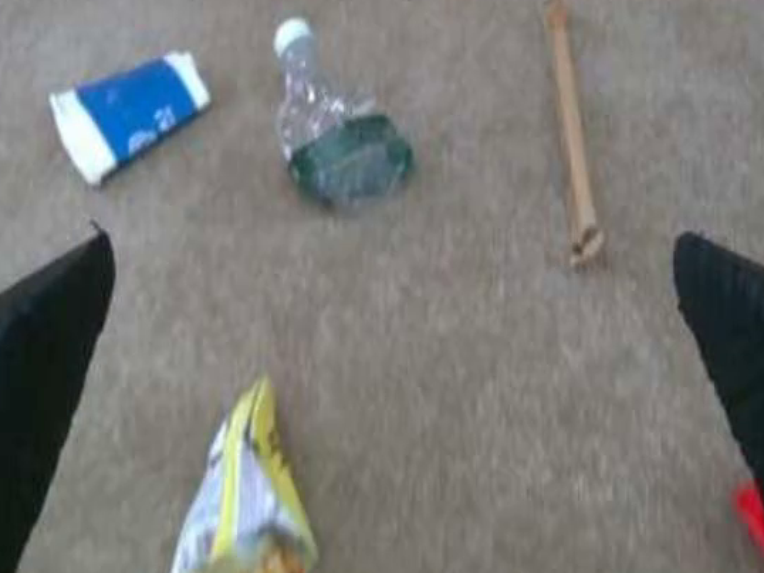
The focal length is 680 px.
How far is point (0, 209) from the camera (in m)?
0.54
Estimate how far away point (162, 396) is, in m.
0.41
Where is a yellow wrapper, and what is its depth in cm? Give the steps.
Pixel: (247, 541)
Opposite edges: (198, 491), (309, 528)
Apparent size = sqrt((309 - 198)^2 + (528 - 491)^2) = 117 px
True size: about 5.7 cm
Depth = focal length * true size / apparent size = 680 * 5.7 / 117 = 33.1 cm
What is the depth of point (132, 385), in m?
0.41
